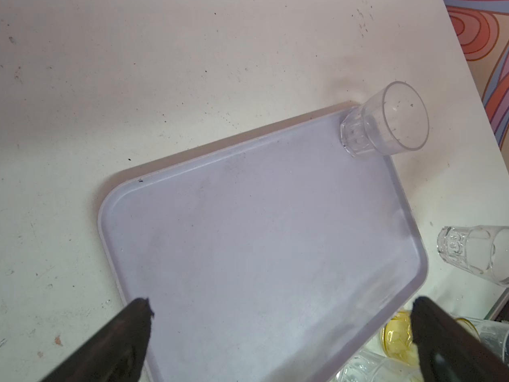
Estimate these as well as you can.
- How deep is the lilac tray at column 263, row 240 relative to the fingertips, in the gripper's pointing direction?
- 17.8 centimeters
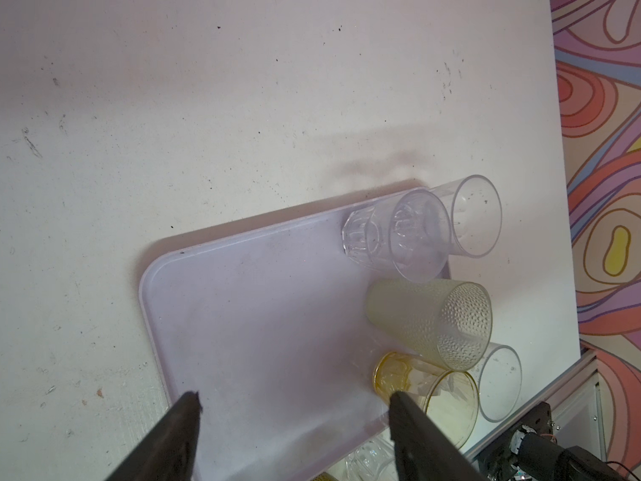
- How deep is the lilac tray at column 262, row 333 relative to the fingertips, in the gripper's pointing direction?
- 17.1 centimeters
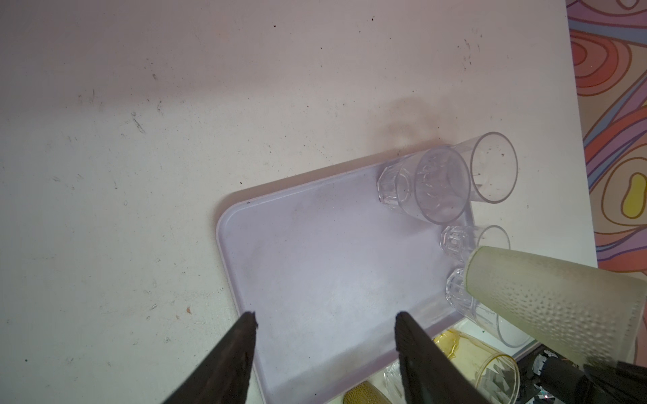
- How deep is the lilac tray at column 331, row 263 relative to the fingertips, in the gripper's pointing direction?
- 17.8 centimeters
